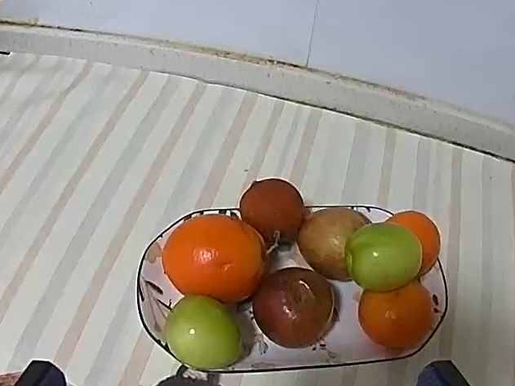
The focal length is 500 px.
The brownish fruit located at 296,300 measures 6.3 centimetres across.
